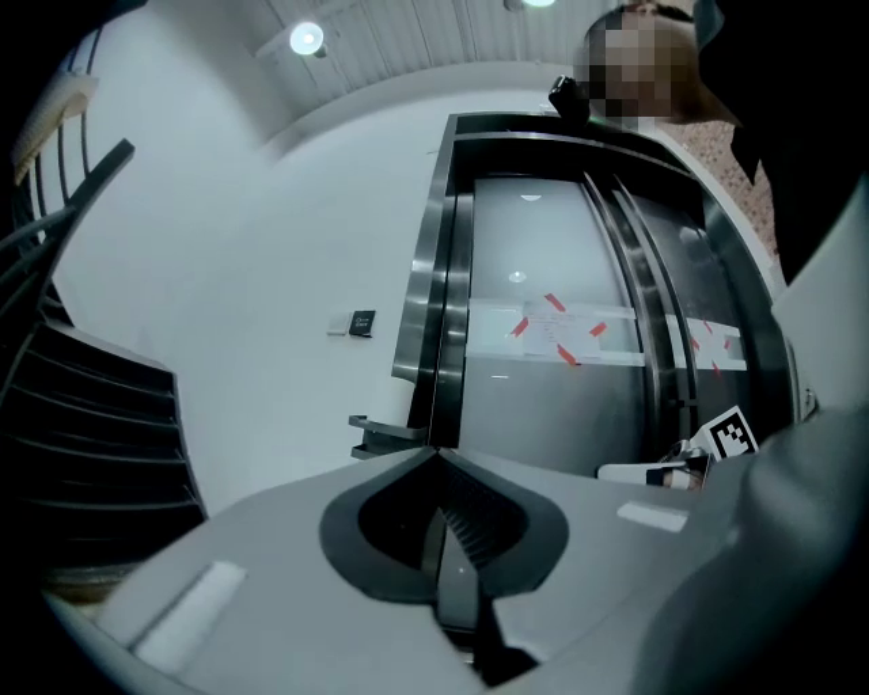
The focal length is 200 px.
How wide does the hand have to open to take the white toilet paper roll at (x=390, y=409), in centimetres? 7.9
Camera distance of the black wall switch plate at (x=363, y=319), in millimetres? 667
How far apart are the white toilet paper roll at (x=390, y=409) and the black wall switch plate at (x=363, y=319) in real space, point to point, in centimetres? 35.7
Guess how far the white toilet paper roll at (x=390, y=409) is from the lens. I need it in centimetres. 43.3
